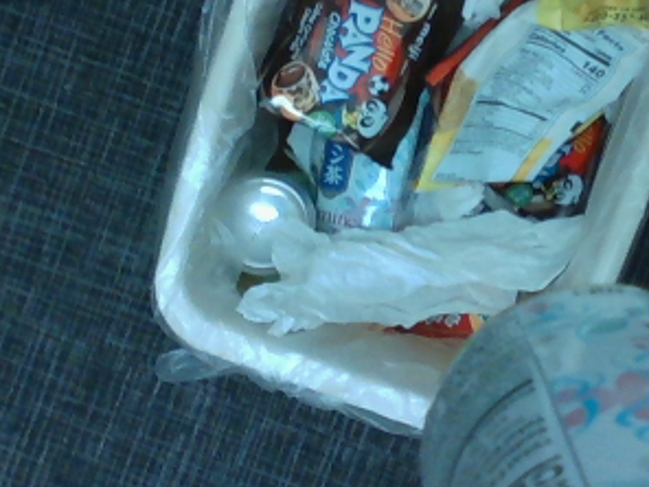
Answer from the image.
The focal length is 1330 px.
How much depth separates pixel (413, 49) from pixel (9, 472) in inches? 13.5 inches.
Camera distance of pixel (198, 439) in inches? 40.4 inches.
closer one? pixel (183, 474) / pixel (463, 303) Pixel (463, 303).
Is pixel (483, 255) in excess of 10 inches from the lens? Yep.
Could you check if pixel (571, 150) is closer to the camera than 50 inches? Yep.
In three-dimensional space, how far apart are pixel (9, 472) and pixel (571, 150) in inches? 20.6 inches.
